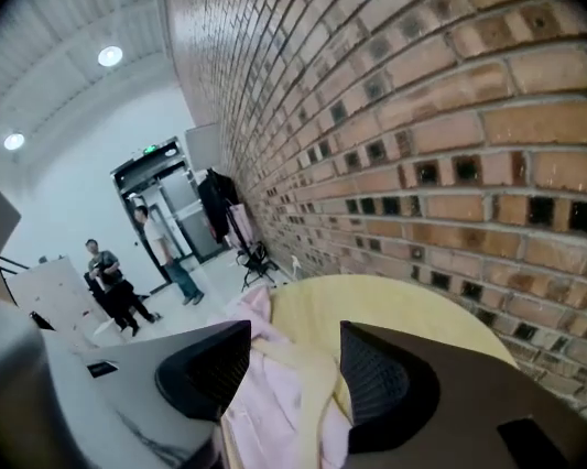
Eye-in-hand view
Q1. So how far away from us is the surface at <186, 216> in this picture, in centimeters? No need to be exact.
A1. 406 cm

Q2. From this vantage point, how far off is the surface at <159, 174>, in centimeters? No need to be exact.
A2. 355 cm

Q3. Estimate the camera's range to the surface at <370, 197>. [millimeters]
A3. 377 mm

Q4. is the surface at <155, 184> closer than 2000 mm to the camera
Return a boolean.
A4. false

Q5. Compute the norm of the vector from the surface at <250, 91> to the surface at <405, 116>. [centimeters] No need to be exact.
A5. 66 cm

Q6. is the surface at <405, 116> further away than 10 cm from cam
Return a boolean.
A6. true

